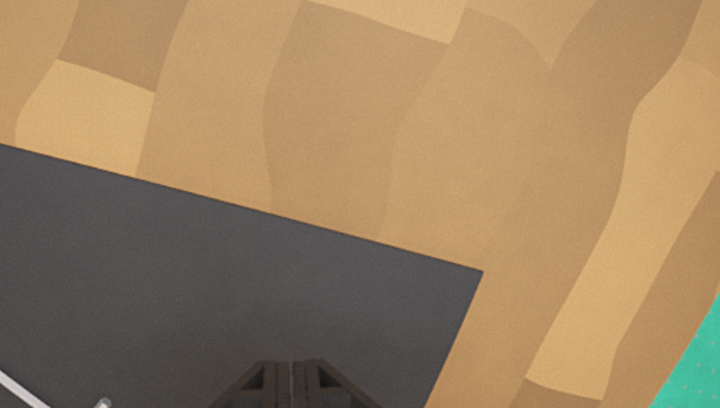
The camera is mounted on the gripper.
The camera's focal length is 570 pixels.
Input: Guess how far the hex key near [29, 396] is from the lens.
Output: about 16.5 cm
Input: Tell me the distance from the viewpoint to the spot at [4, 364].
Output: about 16.3 cm
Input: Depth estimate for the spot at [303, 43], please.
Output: about 14.5 cm
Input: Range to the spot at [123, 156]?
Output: about 14.9 cm
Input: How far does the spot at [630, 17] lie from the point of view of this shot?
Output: about 15.0 cm
